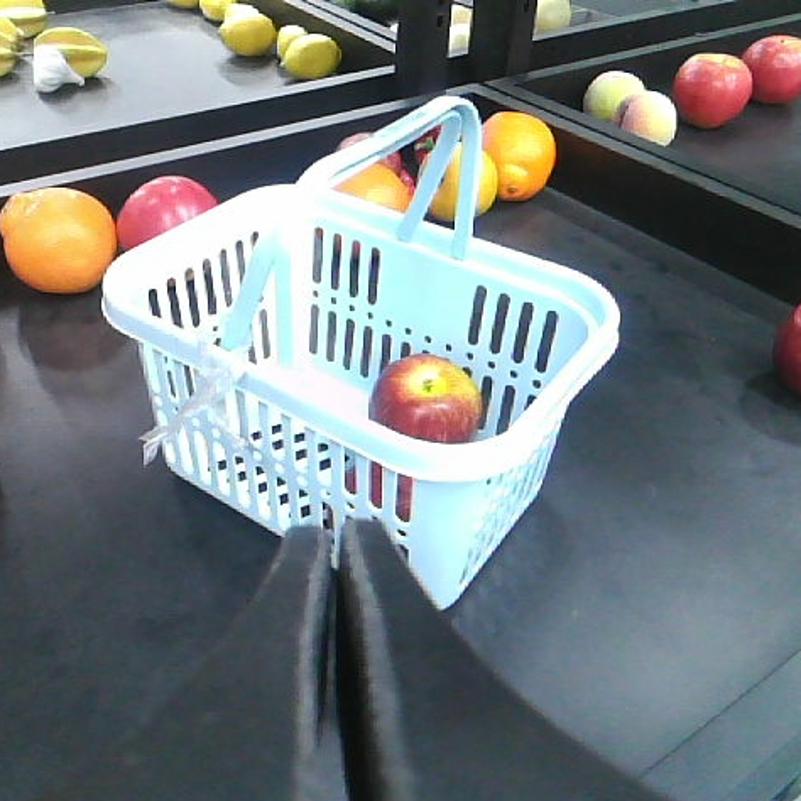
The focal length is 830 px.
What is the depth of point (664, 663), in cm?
46.7
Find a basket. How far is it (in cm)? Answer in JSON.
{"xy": [232, 359], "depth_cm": 42.4}
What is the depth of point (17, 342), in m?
0.705
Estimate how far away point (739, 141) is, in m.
1.094
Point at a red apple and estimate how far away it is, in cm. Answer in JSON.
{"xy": [713, 83], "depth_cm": 108.1}
